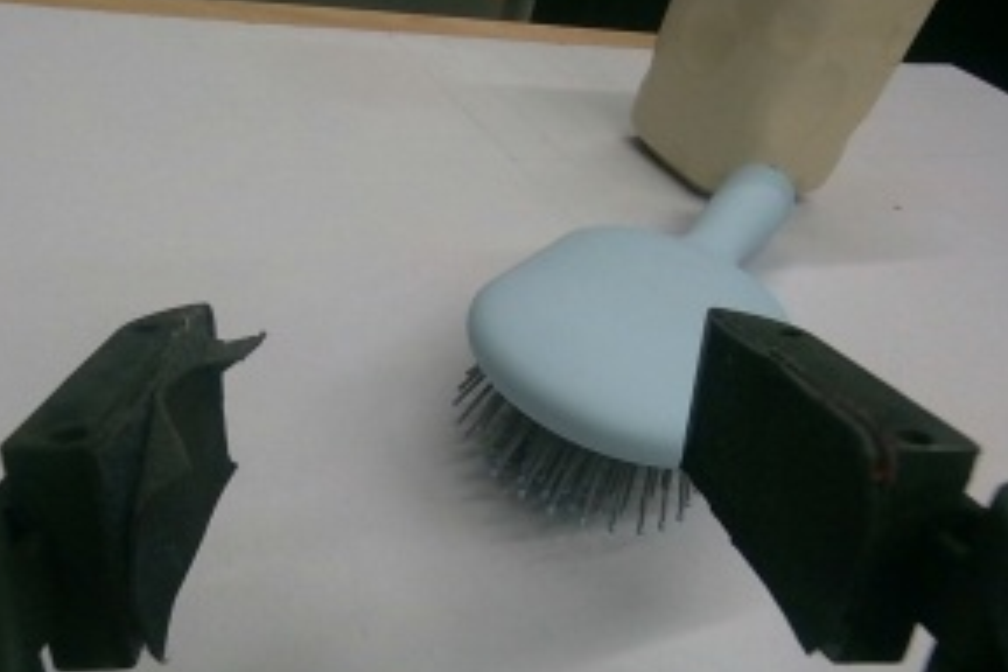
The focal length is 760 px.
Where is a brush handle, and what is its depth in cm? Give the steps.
Pixel: (743, 218)
Endpoints: (716, 192), (768, 234)
Apparent size = √((768 - 716)² + (234 - 192)²) = 67 px
Physical size ≈ 2.4 cm
Distance from the camera = focal length × physical size / apparent size = 760 × 2.4 / 67 = 27.2 cm
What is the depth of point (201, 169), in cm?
27.8
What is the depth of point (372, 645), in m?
0.15
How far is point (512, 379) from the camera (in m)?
0.17
